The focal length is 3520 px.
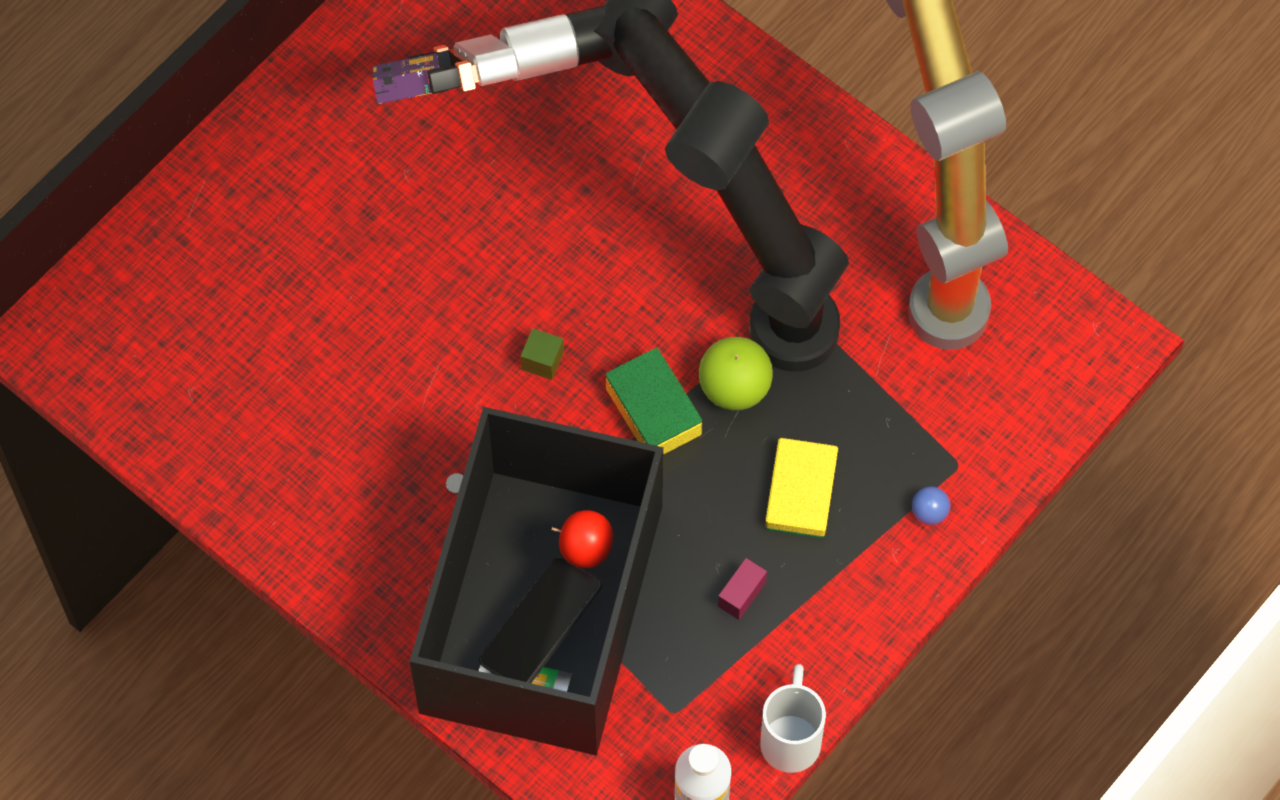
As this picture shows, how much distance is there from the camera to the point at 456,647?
386.8cm

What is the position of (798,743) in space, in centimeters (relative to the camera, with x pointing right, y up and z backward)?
(16.7, -36.3, -372.3)

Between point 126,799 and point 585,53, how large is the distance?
1.346 m

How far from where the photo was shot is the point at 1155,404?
4995 mm

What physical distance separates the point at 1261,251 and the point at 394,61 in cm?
151.7

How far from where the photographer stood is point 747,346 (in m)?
3.939

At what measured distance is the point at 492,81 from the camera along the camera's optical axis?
13.028ft

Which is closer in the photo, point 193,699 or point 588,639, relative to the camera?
point 588,639

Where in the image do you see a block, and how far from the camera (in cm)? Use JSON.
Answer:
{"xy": [742, 589], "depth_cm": 386.1}

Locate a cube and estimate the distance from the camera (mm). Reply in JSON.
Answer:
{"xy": [542, 354], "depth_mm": 3973}

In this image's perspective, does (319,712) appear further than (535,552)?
Yes

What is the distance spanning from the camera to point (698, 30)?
4.184 metres

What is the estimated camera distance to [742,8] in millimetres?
5255

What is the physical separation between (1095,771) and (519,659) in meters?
1.251

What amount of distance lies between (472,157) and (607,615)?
59.2 cm

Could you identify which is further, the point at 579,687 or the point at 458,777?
the point at 458,777

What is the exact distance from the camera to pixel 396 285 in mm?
4049

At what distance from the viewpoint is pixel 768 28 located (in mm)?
5241

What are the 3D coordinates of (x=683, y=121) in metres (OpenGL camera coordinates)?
(0.046, 0.292, -3.699)
